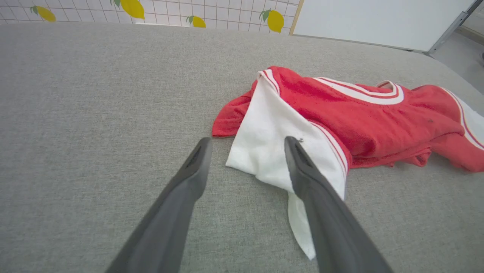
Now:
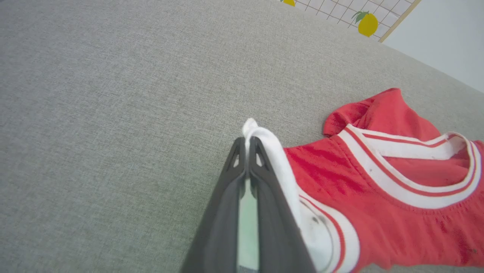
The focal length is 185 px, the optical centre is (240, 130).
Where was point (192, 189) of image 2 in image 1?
[68, 246]
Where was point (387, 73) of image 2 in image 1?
[274, 59]
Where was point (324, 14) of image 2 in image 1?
[234, 23]
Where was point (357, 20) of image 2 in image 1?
[264, 19]
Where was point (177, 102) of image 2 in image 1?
[45, 161]
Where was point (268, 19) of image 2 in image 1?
[147, 46]
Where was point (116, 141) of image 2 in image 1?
out of view
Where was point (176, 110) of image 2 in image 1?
[43, 170]
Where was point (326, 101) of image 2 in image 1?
[211, 105]
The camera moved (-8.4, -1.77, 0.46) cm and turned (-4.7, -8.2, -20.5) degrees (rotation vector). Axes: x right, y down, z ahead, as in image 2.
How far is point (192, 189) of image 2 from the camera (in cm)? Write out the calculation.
In image 1: (68, 246)
Lens distortion: too large to triangulate
Estimated depth ≈ 13.9 cm
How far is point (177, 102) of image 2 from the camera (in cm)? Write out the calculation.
In image 1: (45, 161)
Lens distortion: too large to triangulate
Estimated depth ≈ 16.7 cm
